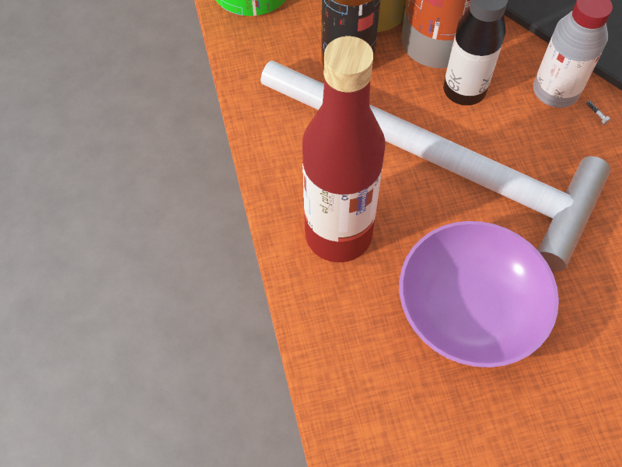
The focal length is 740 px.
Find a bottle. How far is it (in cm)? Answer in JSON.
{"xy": [573, 53], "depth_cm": 65.2}
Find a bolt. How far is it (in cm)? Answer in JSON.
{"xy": [599, 113], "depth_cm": 70.7}
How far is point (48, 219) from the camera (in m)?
1.50
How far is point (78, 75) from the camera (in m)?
1.67
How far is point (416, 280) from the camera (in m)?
0.62
